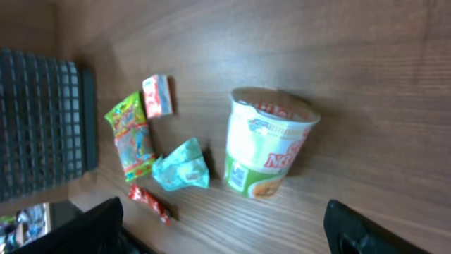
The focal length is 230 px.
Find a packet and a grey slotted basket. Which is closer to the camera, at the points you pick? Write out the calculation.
Packet: pixel (125, 117), depth ≈ 50.6 cm
Grey slotted basket: pixel (43, 119), depth ≈ 58.7 cm
Compare the depths: 50.6 < 58.7
Closer to the camera: packet
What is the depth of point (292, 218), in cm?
29.4
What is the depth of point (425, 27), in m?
0.200
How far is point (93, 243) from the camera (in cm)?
7.5
